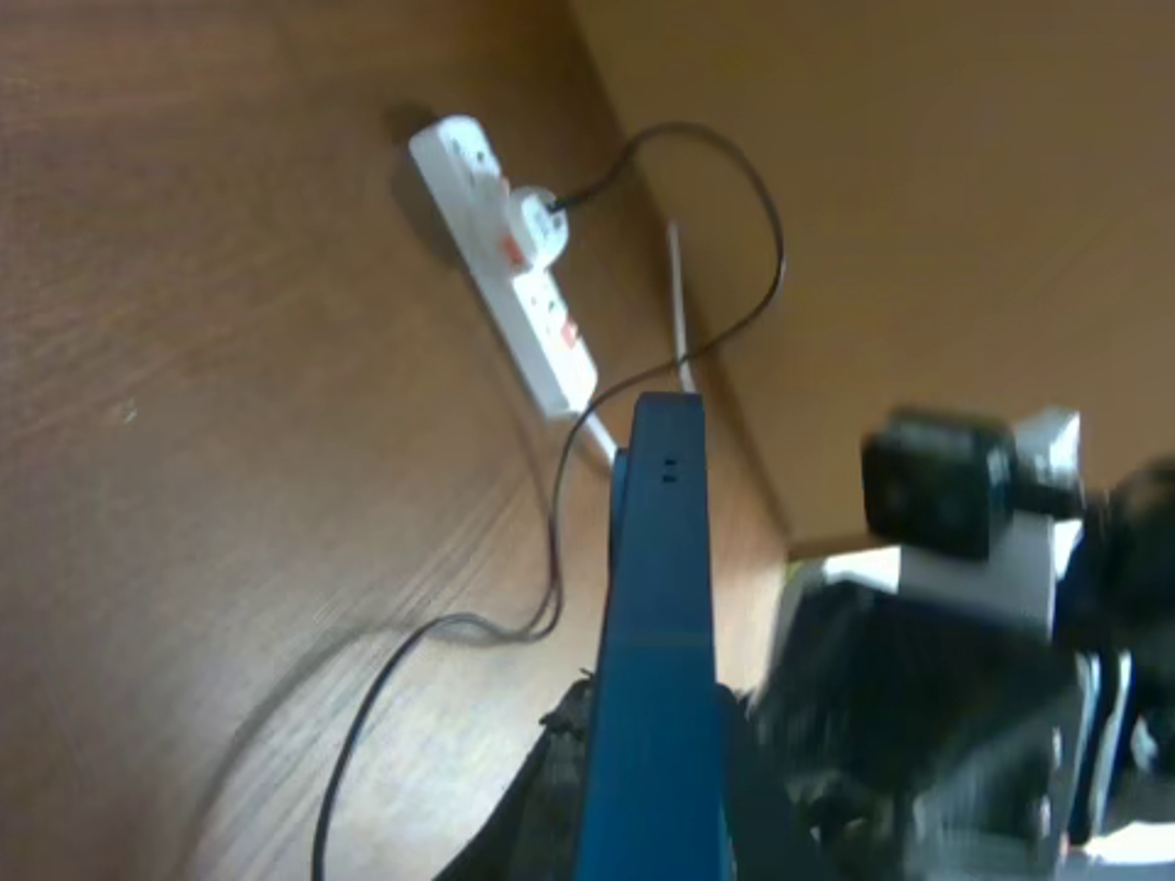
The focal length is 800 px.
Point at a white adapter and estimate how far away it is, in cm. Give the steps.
Pixel: (510, 233)
Endpoints: (453, 115), (590, 394)
Apparent size = sqrt((590 - 453)^2 + (394 - 115)^2) = 311 px
Physical size ≈ 20.6 cm
Depth = focal length * physical size / apparent size = 800 * 20.6 / 311 = 53.0 cm
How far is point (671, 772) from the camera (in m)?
0.072
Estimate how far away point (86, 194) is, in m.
0.304
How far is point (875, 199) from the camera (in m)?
0.822
